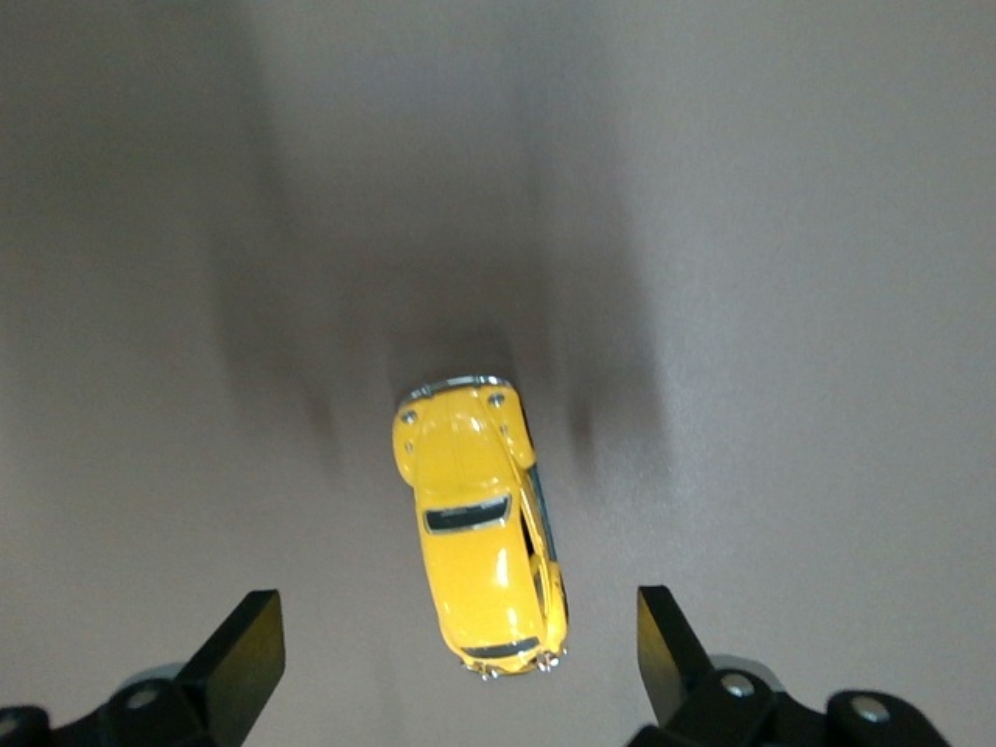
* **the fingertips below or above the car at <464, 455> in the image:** below
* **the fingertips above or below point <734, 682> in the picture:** above
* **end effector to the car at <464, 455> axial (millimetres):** 26
